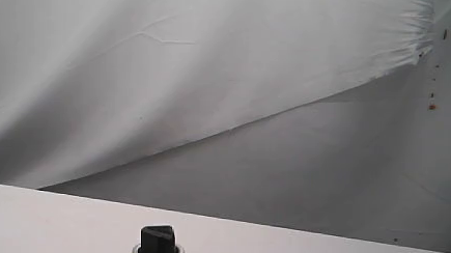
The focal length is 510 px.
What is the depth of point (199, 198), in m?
1.055
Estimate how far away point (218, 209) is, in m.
1.053
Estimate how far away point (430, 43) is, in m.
0.811
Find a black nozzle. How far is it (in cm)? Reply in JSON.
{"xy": [158, 239], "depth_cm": 31.0}
